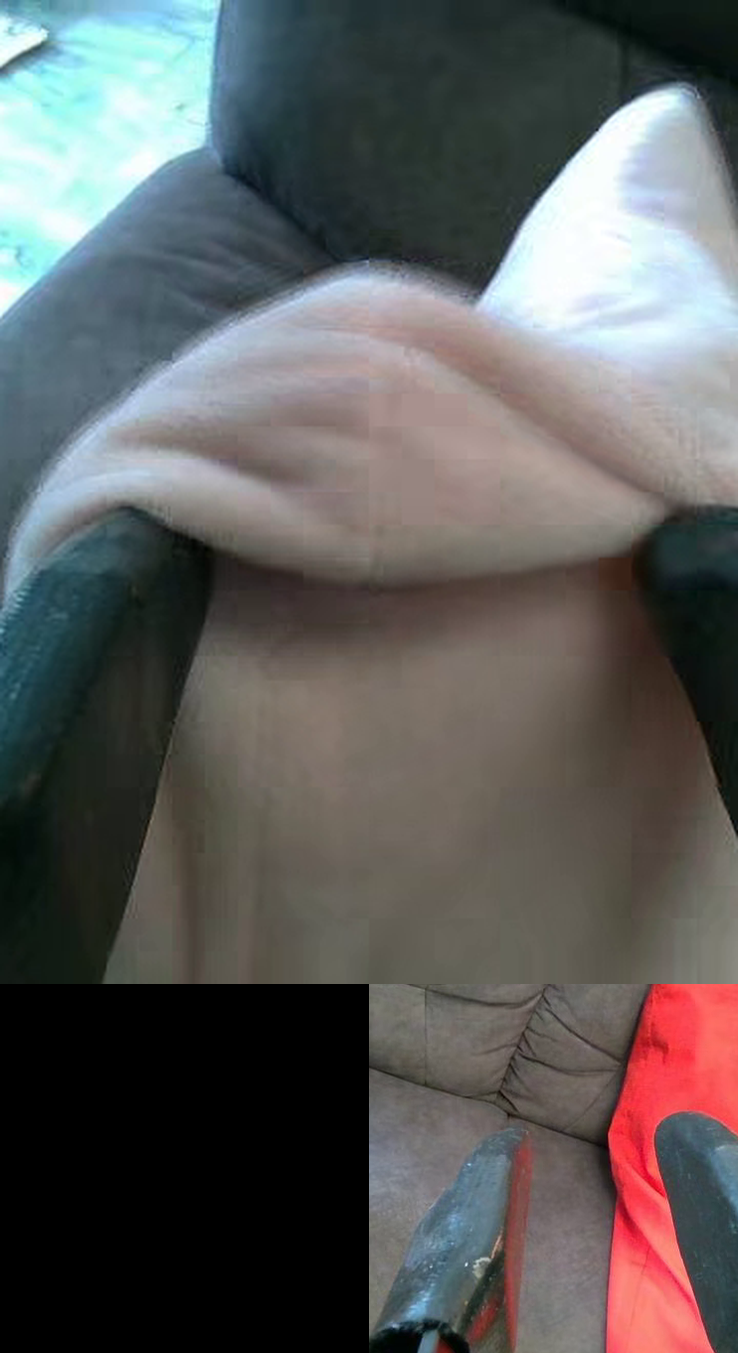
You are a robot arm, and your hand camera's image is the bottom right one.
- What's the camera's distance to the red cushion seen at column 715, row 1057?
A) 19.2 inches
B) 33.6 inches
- A
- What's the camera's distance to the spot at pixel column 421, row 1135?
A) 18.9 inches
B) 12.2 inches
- A
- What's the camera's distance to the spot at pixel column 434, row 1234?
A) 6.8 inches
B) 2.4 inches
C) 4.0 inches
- B
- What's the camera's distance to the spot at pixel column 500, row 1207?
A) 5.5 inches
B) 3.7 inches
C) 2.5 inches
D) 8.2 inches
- C
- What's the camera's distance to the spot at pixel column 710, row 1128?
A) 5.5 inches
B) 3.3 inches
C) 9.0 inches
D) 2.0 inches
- B
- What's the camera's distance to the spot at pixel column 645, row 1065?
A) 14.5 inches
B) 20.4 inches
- B
